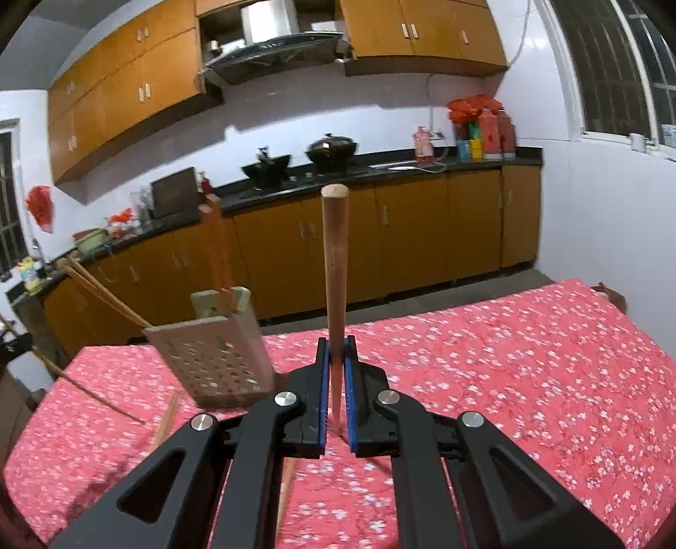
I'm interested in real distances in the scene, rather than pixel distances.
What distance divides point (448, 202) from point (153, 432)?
152.5 cm

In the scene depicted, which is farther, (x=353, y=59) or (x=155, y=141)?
(x=155, y=141)

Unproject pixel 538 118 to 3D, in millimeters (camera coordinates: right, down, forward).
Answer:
(1279, -1000, 1156)

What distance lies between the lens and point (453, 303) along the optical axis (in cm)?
147.7

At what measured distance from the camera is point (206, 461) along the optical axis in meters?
0.052

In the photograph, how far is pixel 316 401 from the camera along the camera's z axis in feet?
0.259

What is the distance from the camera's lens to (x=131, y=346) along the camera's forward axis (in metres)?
0.452

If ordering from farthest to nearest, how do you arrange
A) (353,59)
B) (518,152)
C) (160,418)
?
(518,152) > (353,59) > (160,418)

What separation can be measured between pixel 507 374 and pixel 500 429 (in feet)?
0.288

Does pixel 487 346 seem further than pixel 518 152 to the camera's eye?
No

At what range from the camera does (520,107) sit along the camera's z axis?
1272 millimetres

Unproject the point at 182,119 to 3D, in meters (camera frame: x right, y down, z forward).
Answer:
(-1.139, -1.143, 1.510)

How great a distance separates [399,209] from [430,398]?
120.8 centimetres

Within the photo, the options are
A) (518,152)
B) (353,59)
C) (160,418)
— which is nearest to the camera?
(160,418)

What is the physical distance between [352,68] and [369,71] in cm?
16.8

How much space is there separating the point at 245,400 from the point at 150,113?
5.888 feet

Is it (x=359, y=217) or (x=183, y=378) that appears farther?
(x=359, y=217)

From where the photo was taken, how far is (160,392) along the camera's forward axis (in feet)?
1.102

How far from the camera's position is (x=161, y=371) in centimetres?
38.1

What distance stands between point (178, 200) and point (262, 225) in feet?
2.966

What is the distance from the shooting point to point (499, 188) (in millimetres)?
1341

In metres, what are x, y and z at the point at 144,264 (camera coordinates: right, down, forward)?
(-1.177, -0.065, 1.348)

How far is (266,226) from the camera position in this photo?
4.417 feet
